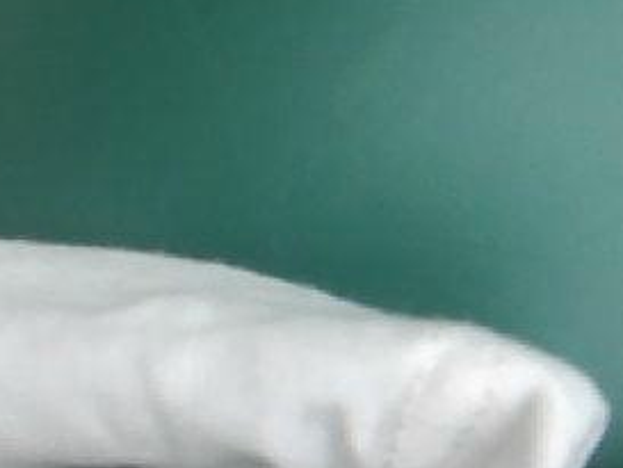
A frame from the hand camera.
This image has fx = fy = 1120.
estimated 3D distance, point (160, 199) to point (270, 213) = 12 millimetres
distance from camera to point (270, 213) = 127 millimetres
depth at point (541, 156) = 124 millimetres
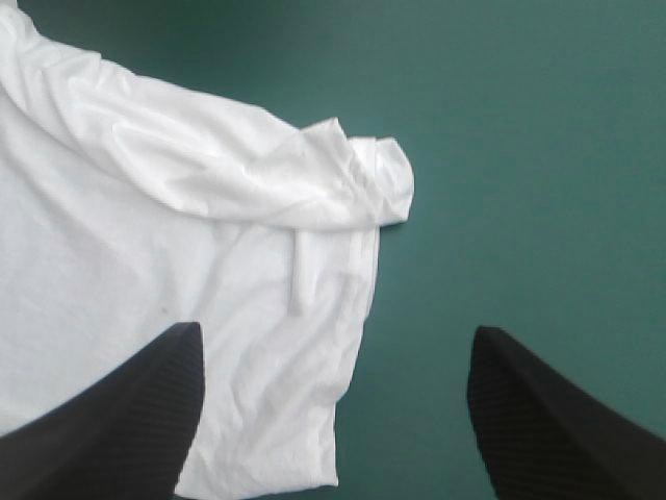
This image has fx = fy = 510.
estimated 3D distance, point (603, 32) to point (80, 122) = 438 millimetres
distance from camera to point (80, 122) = 401 millimetres
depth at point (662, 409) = 370 millimetres
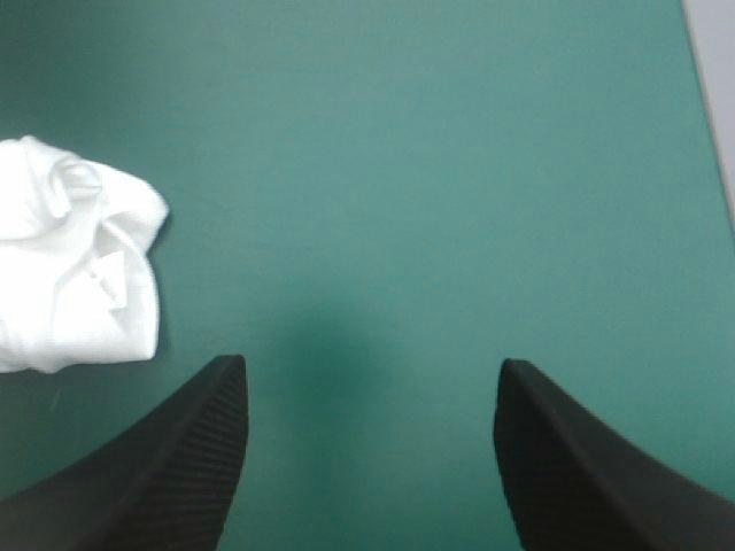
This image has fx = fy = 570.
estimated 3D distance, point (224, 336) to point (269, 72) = 155 millimetres
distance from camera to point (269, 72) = 334 millimetres
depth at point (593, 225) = 339 millimetres
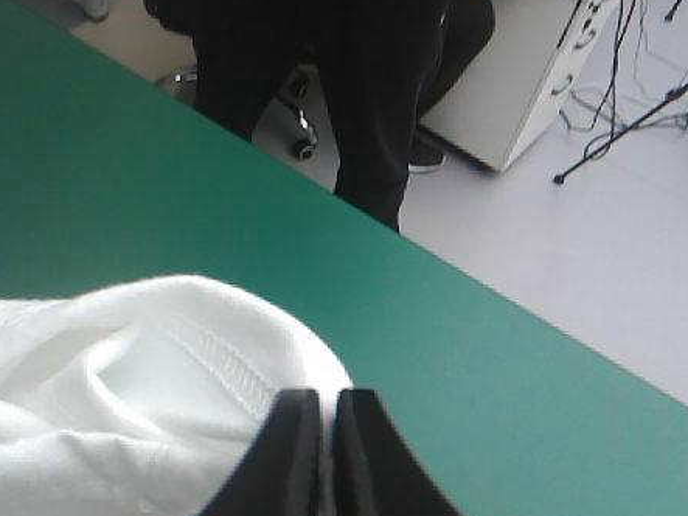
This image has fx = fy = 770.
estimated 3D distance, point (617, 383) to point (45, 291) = 549 millimetres
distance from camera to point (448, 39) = 1903 millimetres
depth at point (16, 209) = 746 millimetres
